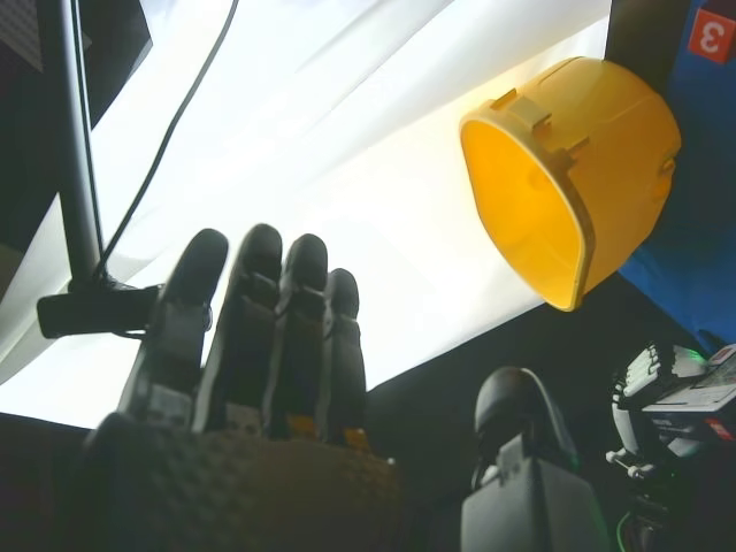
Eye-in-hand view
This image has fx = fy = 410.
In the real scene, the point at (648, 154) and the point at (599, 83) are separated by 62 mm, point to point.
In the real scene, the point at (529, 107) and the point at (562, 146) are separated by 36 mm, point to point.
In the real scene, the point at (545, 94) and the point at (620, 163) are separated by 72 mm, point to point.
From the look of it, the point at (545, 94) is 274 mm from the camera.
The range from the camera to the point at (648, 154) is 279 mm.
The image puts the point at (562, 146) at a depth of 259 mm.
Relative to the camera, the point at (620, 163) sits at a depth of 272 mm.
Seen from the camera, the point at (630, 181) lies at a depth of 281 mm.
